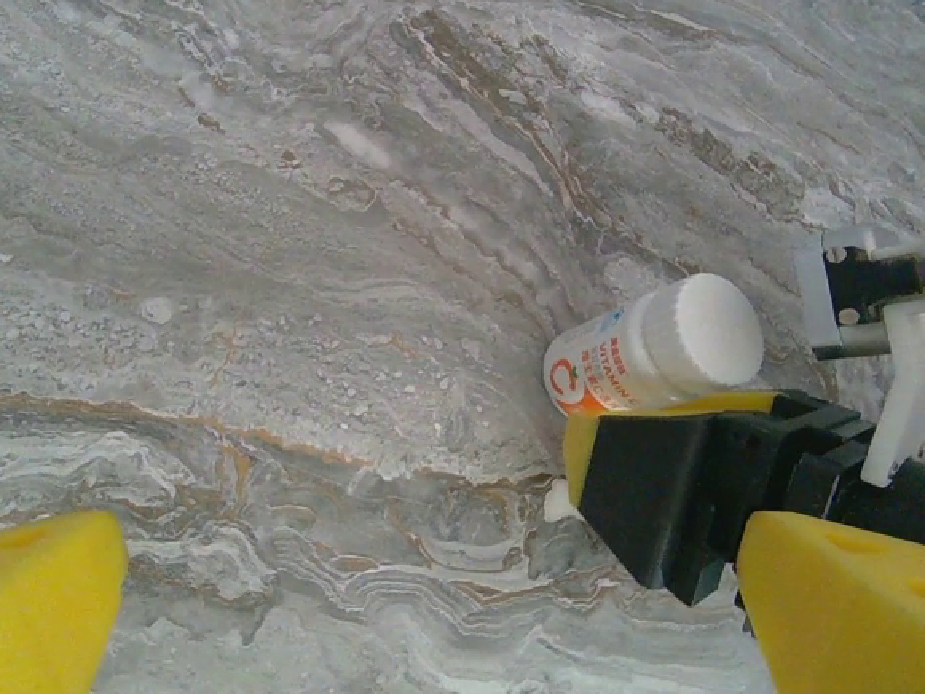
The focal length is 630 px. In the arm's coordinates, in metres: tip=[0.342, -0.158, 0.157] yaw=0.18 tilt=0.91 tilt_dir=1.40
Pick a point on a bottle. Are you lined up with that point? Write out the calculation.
Bottle: pixel (686, 342)
Going straight down, the gripper lands at: (264, 557)
Gap right in the image ≈ 0.118 m
Gap up in the image ≈ 0.068 m
Image right, in the arm's axes = (cos(yaw), sin(yaw)) = (cos(0.18), sin(0.18)) = (0.984, 0.179)
Image up, in the arm's axes = (-sin(yaw), cos(yaw)) = (-0.179, 0.984)
Move = gap right × image right + gap up × image up = 0.118 × (0.984, 0.179) + 0.068 × (-0.179, 0.984) = (0.104, 0.088) m
Goal = tip + move = (0.342, -0.158) + (0.104, 0.088) = (0.446, -0.070) m
Distance to move = √(0.104² + 0.088²) = 0.136 m
Lined up (within 0.02 m)? 0.136 ≥ 0.02, so no
